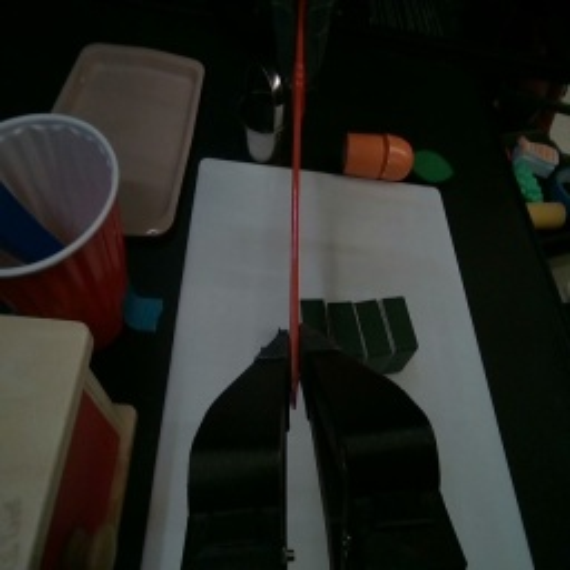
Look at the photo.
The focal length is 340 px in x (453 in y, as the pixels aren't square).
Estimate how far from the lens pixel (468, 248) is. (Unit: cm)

The depth is 32.7 cm.

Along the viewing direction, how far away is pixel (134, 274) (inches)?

10.7 in, roughly.

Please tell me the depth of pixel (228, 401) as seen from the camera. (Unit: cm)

Somewhere near 8.6 cm.

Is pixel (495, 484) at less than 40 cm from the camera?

yes

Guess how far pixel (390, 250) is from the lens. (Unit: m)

That's 0.309 m.

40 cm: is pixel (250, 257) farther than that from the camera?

no

